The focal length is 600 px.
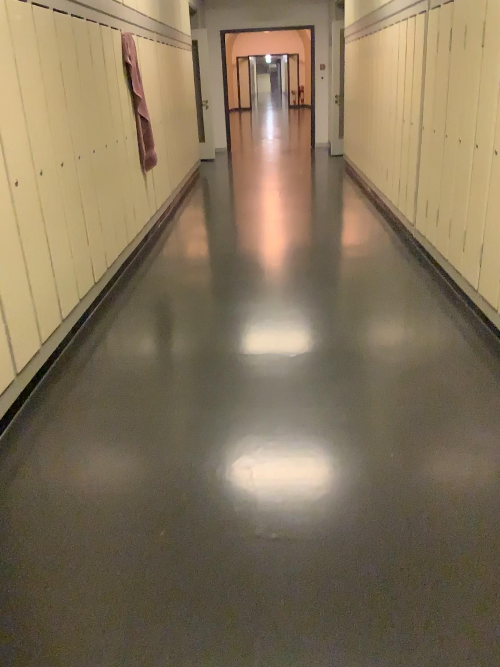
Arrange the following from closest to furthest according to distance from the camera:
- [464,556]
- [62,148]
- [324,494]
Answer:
[464,556] < [324,494] < [62,148]

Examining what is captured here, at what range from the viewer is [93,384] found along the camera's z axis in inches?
117

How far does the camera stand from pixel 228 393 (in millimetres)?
2848

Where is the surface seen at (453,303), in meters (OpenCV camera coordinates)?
(1.29, -0.19, 3.79)

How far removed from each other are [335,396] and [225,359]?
0.68m

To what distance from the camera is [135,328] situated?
3628 mm

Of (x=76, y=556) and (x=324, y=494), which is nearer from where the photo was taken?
(x=76, y=556)

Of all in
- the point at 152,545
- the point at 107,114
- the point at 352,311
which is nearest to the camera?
the point at 152,545

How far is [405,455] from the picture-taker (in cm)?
233

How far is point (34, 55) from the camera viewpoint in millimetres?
2953

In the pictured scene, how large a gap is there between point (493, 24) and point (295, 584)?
288 centimetres

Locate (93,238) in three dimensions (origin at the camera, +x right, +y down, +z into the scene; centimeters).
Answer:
(-103, -63, 395)

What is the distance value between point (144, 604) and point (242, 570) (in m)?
0.30

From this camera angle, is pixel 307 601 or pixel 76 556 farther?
pixel 76 556

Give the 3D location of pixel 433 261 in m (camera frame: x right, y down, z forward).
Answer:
(1.36, -0.54, 4.44)

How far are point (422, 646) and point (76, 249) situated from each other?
282 centimetres

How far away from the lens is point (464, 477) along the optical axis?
2.19 meters

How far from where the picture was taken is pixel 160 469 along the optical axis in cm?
233

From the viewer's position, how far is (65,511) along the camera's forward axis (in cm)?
211

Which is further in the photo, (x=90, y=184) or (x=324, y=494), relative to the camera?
(x=90, y=184)

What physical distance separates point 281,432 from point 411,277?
2.18m

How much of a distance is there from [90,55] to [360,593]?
145 inches

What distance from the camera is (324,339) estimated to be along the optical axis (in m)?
3.35
